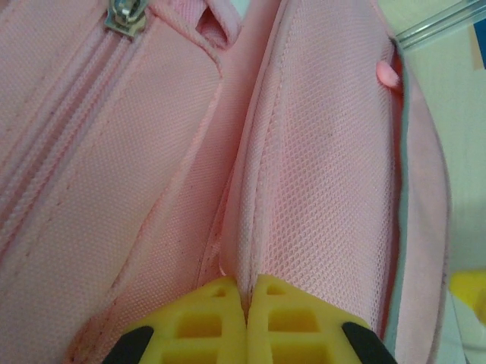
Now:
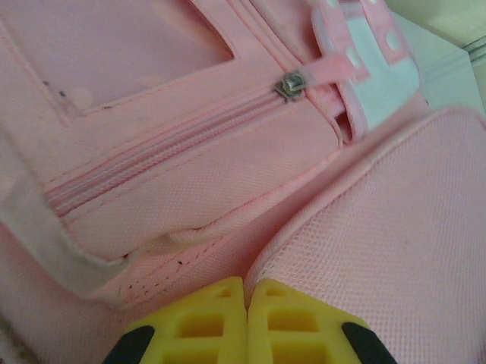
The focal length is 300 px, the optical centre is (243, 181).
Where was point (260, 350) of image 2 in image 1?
on the gripper
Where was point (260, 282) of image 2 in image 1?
on the gripper
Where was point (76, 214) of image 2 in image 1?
out of view
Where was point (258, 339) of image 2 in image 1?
on the gripper
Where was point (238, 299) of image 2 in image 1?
on the gripper
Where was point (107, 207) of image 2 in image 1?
out of view
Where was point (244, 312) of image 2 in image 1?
on the gripper
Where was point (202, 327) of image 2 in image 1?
on the gripper
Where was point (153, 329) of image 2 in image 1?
on the gripper
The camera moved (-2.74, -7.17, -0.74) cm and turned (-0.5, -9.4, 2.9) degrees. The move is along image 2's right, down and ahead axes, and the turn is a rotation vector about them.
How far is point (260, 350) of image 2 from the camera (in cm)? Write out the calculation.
In image 1: it moves with the camera, so can't triangulate
Depth by eye: about 5.5 cm
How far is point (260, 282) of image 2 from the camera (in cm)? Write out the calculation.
In image 1: it moves with the camera, so can't triangulate
Depth by eye: about 8.5 cm
